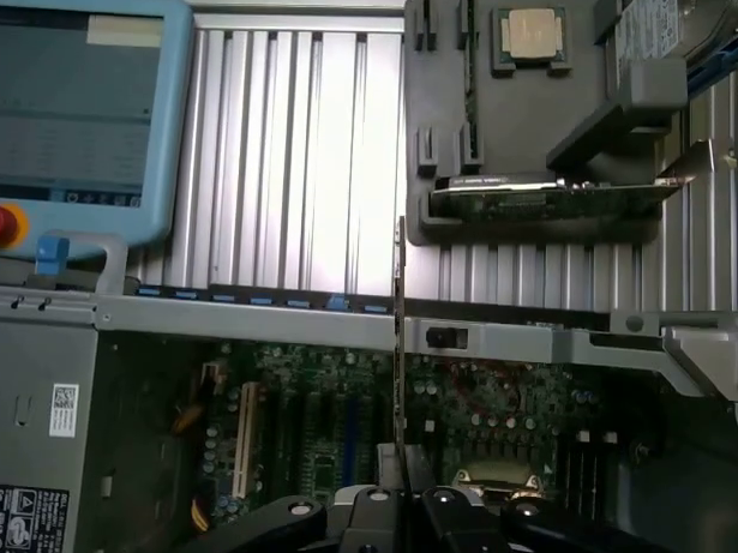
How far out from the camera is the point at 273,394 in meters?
0.373

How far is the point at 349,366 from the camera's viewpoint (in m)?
0.376

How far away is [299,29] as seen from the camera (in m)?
0.420

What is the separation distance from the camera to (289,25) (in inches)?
16.52

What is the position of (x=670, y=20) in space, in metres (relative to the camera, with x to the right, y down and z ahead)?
(0.198, -0.168, 0.311)

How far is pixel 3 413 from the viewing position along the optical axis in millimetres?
230

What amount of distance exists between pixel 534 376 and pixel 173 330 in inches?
10.72

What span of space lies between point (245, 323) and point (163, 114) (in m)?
0.240

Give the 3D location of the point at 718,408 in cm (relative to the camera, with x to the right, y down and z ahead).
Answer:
(19.4, 7.3, 26.1)

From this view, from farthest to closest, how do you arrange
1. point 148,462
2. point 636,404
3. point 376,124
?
point 376,124, point 636,404, point 148,462

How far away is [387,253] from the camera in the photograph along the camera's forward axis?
15.80 inches

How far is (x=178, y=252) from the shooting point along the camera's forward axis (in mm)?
403

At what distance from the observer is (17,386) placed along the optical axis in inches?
9.10

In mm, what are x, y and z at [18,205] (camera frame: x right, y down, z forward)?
(-280, -57, 370)

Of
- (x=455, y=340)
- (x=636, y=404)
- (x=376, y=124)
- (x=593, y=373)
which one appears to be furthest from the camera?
(x=376, y=124)

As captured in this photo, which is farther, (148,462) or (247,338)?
(148,462)

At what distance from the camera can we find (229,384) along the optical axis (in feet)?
1.231

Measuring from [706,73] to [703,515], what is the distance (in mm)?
263

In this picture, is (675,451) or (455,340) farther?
(675,451)

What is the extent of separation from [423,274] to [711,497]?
236 mm

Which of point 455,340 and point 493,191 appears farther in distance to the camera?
point 493,191

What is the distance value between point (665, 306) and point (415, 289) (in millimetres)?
208

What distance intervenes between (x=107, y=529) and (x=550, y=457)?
12.04 inches
